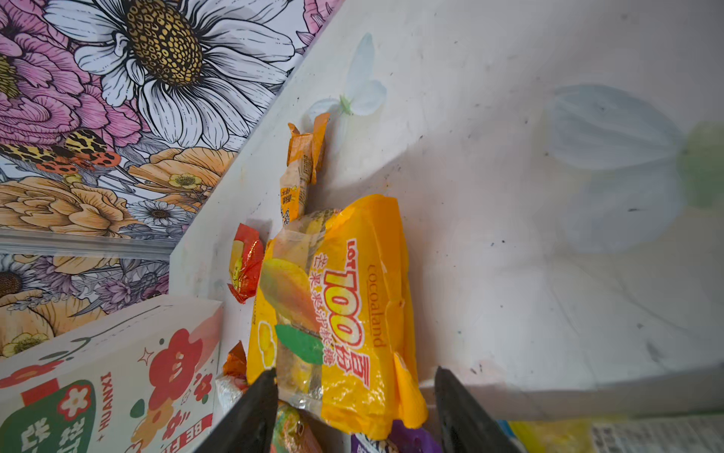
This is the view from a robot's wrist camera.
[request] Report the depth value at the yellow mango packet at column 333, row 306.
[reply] 15.5 cm
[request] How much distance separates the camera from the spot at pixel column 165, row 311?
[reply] 34.6 cm
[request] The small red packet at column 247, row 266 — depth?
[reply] 33.6 cm
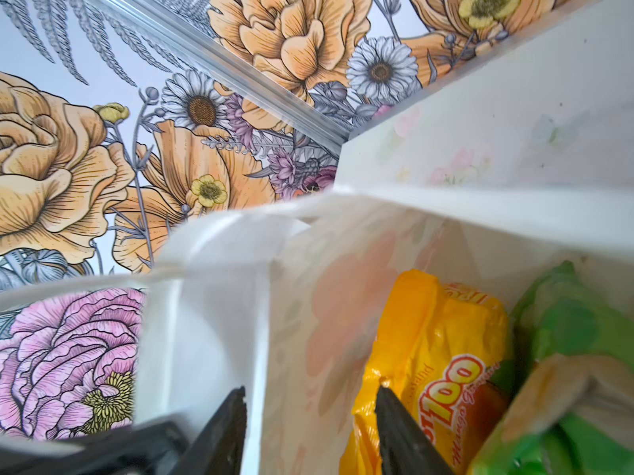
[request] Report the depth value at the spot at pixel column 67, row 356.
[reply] 39.4 cm
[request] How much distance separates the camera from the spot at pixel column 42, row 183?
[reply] 39.1 cm
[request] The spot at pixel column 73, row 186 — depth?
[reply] 41.0 cm
